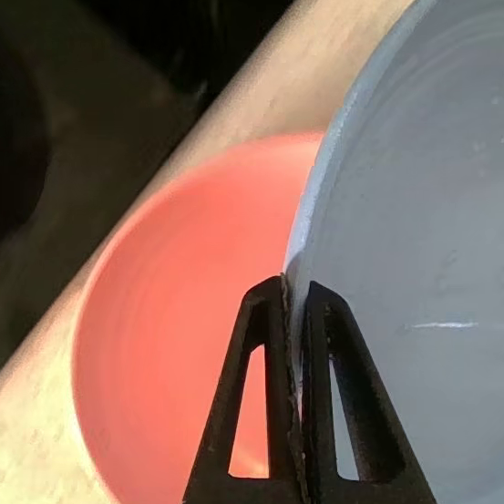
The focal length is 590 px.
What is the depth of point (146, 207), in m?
0.21
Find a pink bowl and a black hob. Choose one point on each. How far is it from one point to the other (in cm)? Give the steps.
Pink bowl: at (196, 247), depth ≈ 23.8 cm
Black hob: at (95, 69), depth ≈ 22.5 cm
Offset across the image ≈ 7.6 cm
Depth offset = 23.8 - 22.5 = 1.3 cm
Distance = √(offset across the image² + depth offset²) = √(7.6² + 1.3²) = 7.7 cm
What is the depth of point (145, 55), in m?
0.22
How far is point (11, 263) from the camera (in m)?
0.25
